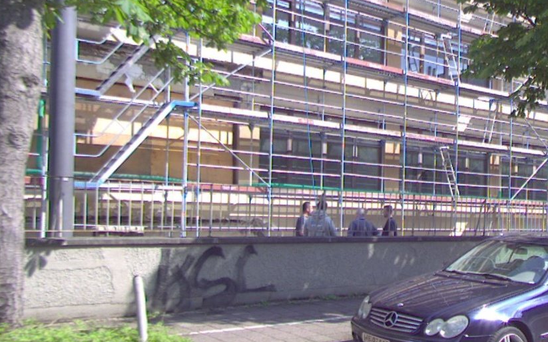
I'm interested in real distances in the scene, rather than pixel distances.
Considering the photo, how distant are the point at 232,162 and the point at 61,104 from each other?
192 inches

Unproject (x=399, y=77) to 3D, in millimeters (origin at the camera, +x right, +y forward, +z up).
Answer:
(4119, 21485, 2946)

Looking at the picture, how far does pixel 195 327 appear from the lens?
808 centimetres

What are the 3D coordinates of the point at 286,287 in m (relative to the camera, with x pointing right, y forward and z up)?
(0.20, 10.10, -1.72)

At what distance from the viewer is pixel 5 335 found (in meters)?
7.67

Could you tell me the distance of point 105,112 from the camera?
18.3m

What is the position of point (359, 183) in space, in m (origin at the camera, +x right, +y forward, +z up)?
(3.20, 24.34, -0.42)

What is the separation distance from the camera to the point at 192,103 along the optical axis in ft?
58.3

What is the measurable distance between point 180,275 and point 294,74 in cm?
1292

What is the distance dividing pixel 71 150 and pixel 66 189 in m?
1.01

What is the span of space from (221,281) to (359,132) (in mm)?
12439

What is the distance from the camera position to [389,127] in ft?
76.7

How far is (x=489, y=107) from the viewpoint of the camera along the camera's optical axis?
26.2 meters

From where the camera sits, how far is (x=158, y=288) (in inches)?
356

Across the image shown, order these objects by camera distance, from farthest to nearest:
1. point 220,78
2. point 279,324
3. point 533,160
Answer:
point 533,160 → point 220,78 → point 279,324

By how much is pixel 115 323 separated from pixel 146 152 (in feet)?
35.7

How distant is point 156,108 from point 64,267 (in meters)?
9.75

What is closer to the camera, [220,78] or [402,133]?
[220,78]

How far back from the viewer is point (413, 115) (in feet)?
78.3

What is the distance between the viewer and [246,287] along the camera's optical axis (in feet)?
32.0

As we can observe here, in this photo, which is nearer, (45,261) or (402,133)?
(45,261)

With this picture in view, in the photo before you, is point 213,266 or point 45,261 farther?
point 213,266

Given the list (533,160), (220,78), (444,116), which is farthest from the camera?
(533,160)
